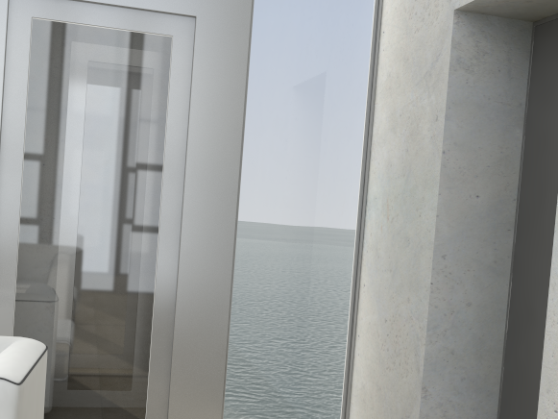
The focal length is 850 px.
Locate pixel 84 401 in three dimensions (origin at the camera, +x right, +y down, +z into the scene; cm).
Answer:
(-89, 88, 393)

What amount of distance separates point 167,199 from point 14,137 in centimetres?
71

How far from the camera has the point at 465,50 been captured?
3.38 metres

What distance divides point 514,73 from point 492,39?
0.54 ft

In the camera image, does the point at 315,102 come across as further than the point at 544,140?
Yes

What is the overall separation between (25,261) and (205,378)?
38.1 inches

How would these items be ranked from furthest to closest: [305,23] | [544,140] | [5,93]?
[305,23], [5,93], [544,140]

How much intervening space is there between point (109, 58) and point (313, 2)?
102cm

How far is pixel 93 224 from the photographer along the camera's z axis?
12.9 feet

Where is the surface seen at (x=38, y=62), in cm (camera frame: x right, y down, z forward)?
(-105, -64, 385)

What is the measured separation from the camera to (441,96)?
11.2 feet

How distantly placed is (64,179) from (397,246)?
1513 millimetres

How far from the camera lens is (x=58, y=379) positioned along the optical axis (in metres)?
3.90

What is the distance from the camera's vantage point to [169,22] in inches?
156

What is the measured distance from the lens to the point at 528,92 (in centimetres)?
343

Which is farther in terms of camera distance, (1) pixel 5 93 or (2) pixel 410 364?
(1) pixel 5 93

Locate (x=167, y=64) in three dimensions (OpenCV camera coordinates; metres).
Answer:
(-0.51, -0.66, 3.97)

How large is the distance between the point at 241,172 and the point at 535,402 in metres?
1.77

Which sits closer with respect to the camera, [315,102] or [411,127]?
[411,127]

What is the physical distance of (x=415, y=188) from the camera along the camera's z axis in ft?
11.9

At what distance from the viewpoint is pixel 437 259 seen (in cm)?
338

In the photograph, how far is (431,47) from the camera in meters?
3.56

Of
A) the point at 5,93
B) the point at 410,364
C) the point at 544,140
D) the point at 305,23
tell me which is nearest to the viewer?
the point at 544,140
